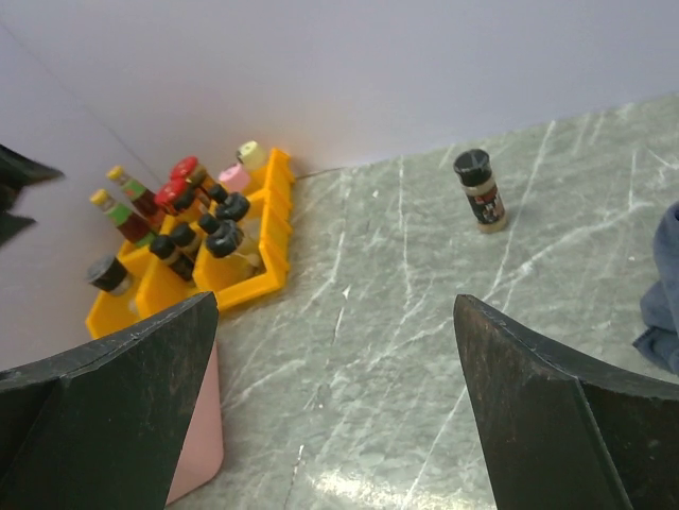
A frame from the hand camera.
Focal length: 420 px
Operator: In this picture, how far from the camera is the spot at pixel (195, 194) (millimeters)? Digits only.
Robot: 769
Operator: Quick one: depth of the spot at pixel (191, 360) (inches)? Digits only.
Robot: 5.0
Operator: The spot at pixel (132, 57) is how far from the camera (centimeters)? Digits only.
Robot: 73.8
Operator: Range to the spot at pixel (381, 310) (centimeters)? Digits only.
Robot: 53.1
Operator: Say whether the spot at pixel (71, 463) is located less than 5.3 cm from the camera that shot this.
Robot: No
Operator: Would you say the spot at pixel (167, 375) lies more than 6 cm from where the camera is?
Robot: Yes
